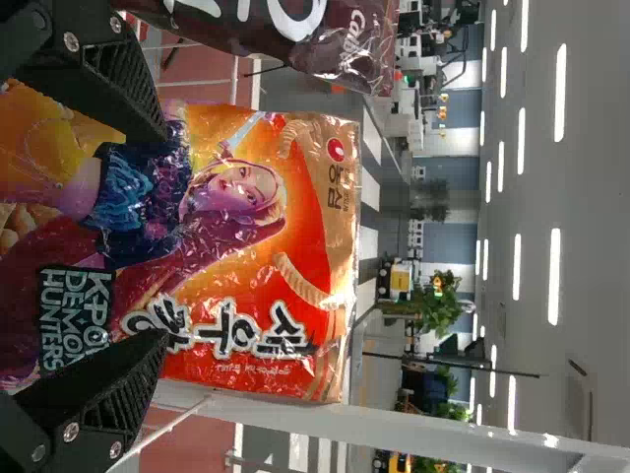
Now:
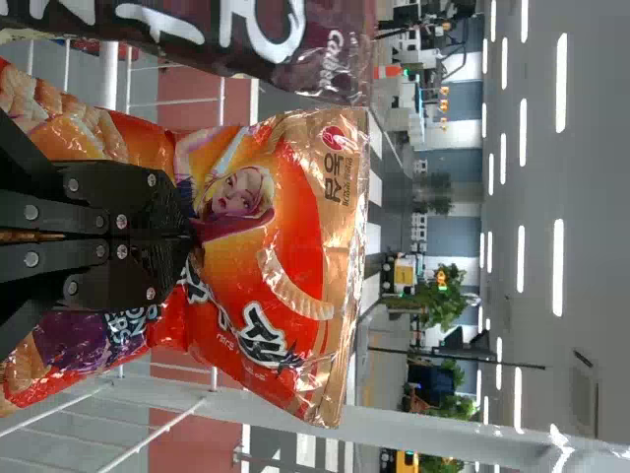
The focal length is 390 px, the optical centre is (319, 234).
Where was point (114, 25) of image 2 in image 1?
out of view
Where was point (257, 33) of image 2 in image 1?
[277, 8]
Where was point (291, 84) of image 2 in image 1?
[310, 65]
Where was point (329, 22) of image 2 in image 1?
[351, 1]
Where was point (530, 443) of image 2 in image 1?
[560, 451]
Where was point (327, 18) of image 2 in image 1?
out of view
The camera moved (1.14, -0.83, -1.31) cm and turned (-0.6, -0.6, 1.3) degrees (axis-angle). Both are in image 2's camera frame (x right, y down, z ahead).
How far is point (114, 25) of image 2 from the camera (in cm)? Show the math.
Same point in image 1: out of view, so can't triangulate
Depth ≈ 19.1 cm
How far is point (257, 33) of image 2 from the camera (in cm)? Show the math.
Same point in image 1: (277, 8)
Lens distortion: small
Without the rotation = (277, 8) rotated by (0.6, 0.6, -1.3) degrees = (276, 4)
Shift in y = 4 - 33 = -29 px
Pixels from centre = 4 - 234 = -230 px
Depth = (focal length * move down - pixels from centre * move ahead) / shift = (390 * (-0.83) - (-230) * (-1.31)) / (-29) = (-323.7 - 301.3) / (-29) = -625 / (-29) = 21.6 cm
